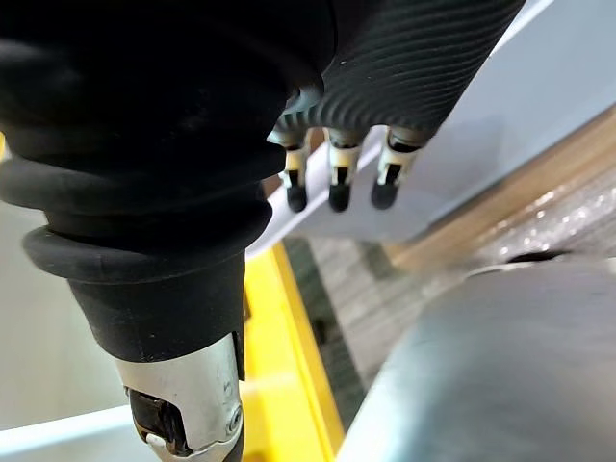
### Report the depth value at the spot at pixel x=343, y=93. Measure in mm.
~86mm

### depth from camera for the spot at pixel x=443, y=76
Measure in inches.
~3.2in

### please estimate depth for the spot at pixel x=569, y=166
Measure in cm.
~41.2cm

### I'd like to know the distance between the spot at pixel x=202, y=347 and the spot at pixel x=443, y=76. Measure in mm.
~99mm

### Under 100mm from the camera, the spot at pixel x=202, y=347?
Yes

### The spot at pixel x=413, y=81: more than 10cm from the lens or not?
No

